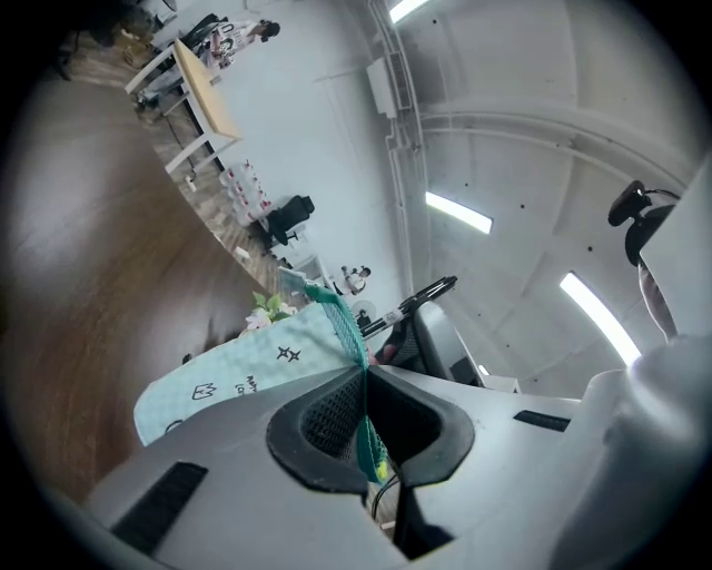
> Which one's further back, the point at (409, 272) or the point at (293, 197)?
The point at (409, 272), by depth.
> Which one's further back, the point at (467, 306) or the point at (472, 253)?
The point at (467, 306), by depth.
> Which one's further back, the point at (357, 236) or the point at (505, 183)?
The point at (357, 236), by depth.
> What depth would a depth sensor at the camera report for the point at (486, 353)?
I'd estimate 4.12 m.
